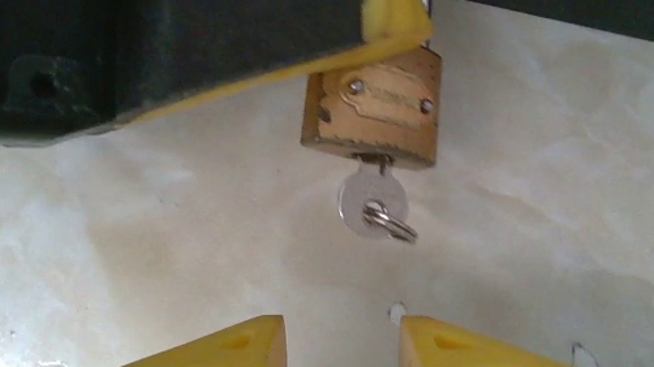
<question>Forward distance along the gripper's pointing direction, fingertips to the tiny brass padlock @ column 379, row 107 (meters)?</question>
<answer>0.030 m</answer>
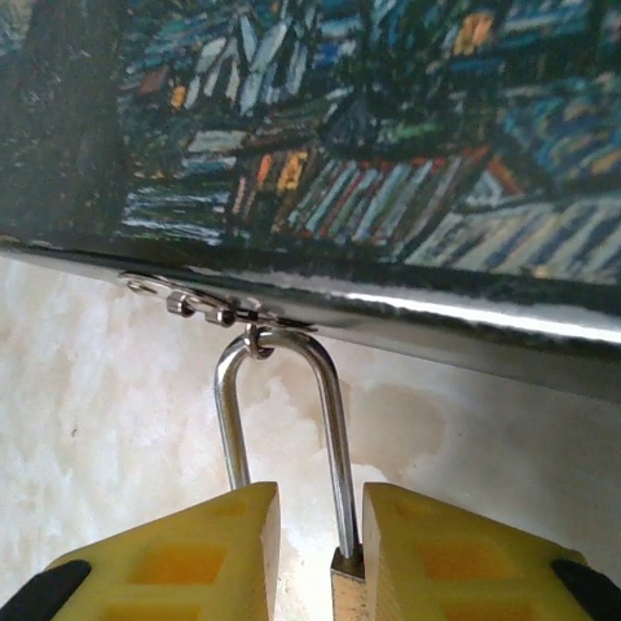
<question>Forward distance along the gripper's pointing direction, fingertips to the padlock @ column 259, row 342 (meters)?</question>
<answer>0.013 m</answer>
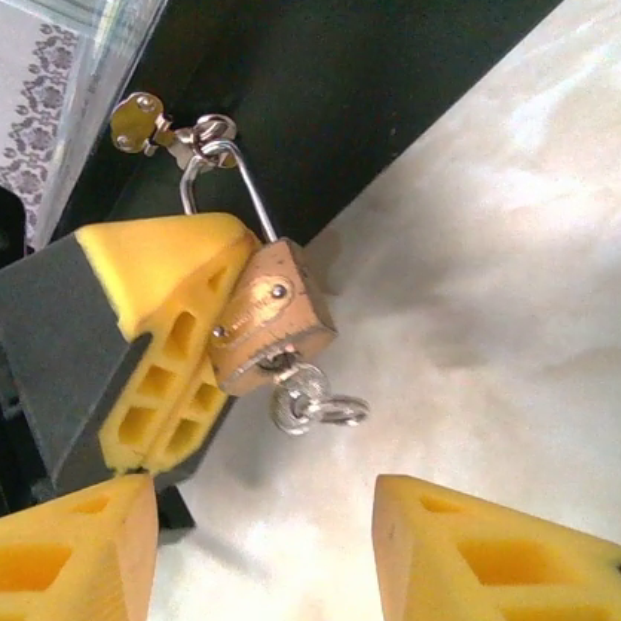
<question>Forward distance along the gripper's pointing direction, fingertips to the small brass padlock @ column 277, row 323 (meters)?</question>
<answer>0.043 m</answer>
